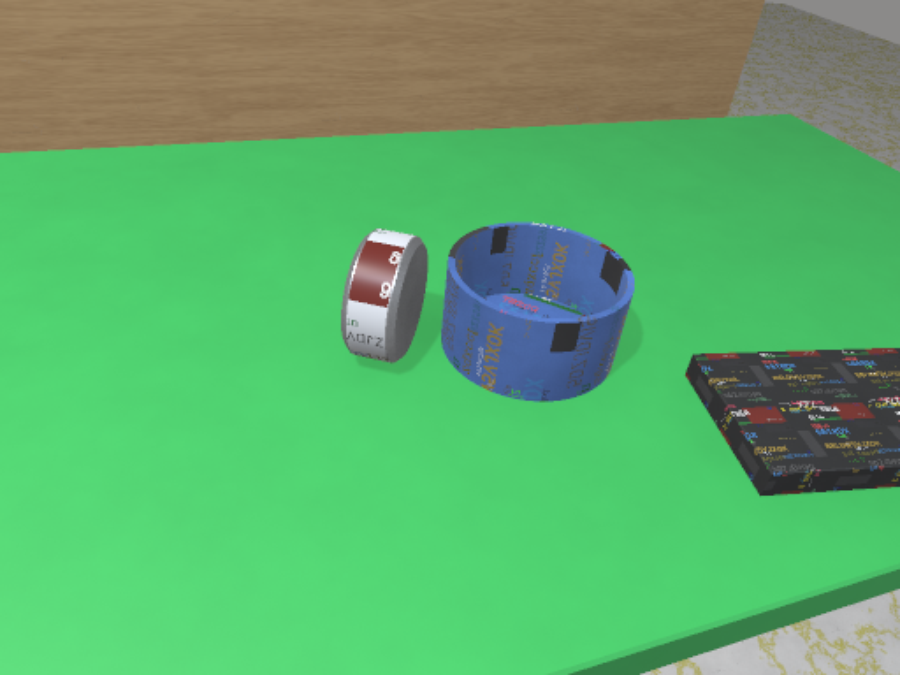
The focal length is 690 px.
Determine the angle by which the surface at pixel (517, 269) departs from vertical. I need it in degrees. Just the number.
0
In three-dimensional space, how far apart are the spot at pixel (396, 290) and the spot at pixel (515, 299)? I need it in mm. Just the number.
147
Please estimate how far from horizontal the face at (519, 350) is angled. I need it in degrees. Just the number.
90
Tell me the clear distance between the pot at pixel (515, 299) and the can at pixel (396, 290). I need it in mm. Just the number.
15
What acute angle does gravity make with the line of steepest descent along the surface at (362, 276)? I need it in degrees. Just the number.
48
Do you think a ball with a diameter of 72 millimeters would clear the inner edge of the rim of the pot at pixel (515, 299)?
yes
